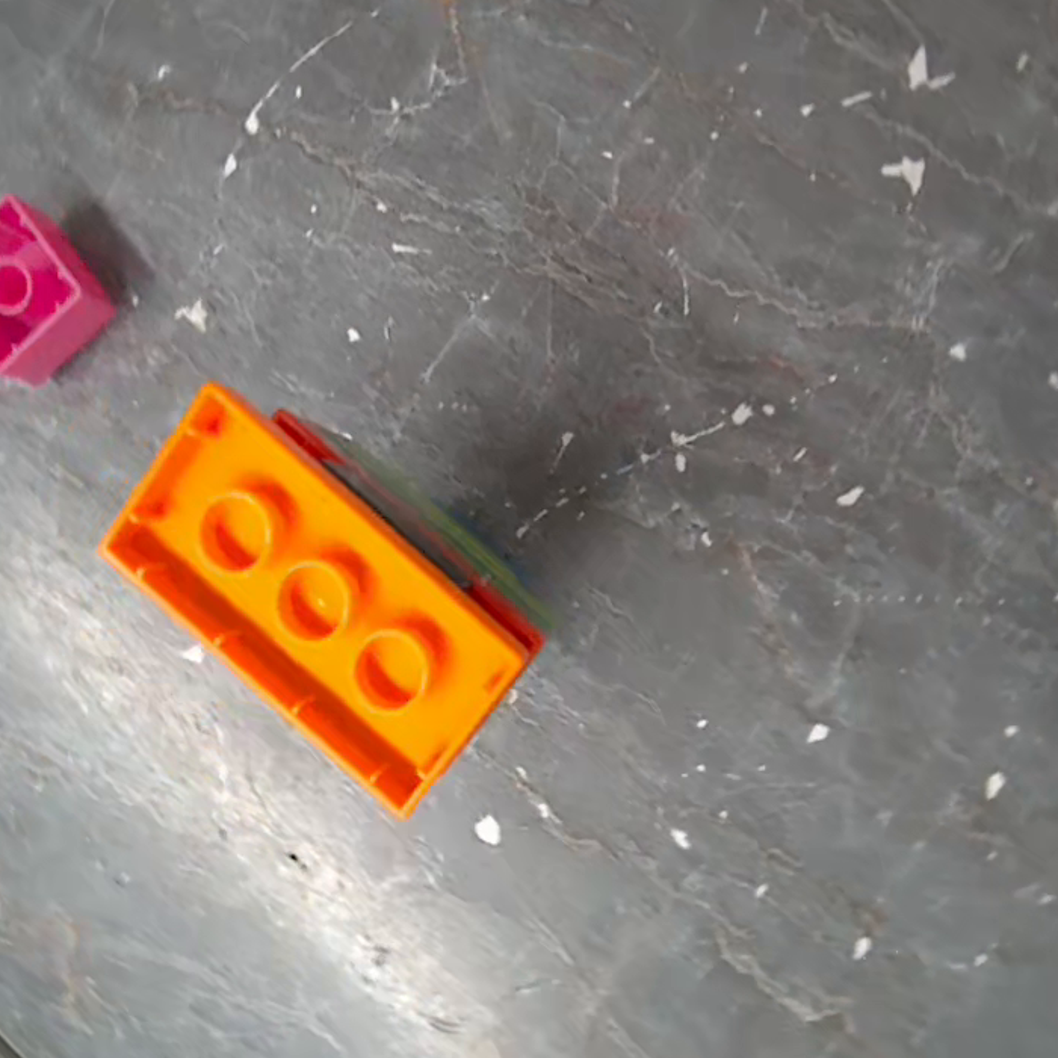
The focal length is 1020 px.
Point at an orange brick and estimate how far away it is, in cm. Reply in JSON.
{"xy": [304, 593], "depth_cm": 16.3}
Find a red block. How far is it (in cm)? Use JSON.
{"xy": [12, 277], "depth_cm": 26.9}
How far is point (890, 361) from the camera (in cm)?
27.4
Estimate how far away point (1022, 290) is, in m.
0.270
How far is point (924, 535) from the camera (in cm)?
27.8
